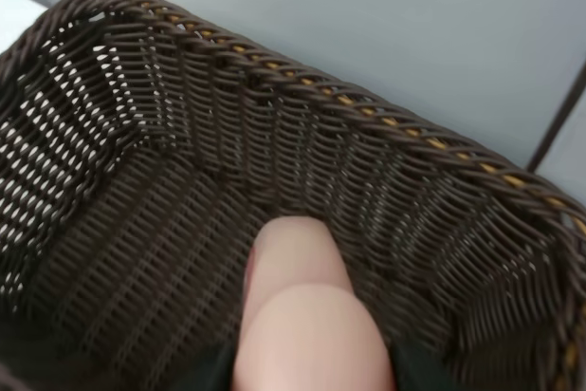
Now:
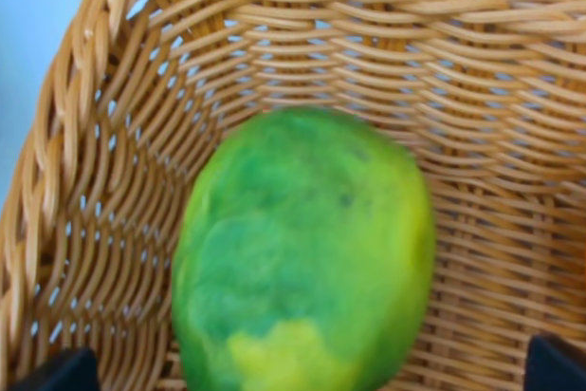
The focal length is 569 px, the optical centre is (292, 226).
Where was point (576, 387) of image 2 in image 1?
on the gripper
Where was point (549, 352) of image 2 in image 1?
on the gripper
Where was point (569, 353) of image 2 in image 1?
on the gripper
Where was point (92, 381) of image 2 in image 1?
on the gripper
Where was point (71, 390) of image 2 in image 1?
on the gripper
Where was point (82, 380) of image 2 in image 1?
on the gripper
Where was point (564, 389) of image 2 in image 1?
on the gripper
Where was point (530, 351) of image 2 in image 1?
on the gripper
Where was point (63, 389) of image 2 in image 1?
on the gripper
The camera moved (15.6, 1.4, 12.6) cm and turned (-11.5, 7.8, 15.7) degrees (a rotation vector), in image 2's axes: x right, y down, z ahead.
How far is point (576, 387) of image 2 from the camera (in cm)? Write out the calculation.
Match in image 1: it moves with the camera, so can't triangulate
Depth ≈ 9.8 cm
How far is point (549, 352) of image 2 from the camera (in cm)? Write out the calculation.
Match in image 1: it moves with the camera, so can't triangulate
Depth ≈ 10.7 cm
